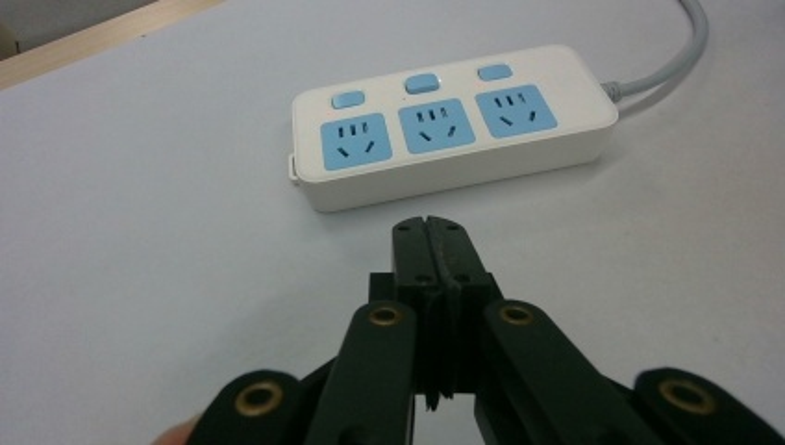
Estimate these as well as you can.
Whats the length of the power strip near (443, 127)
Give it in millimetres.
170 mm
